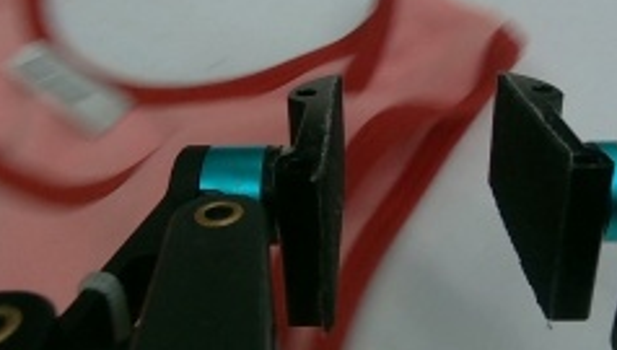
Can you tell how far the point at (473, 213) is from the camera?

approx. 157 mm

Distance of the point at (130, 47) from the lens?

approx. 212 mm

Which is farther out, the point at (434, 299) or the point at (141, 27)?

the point at (141, 27)

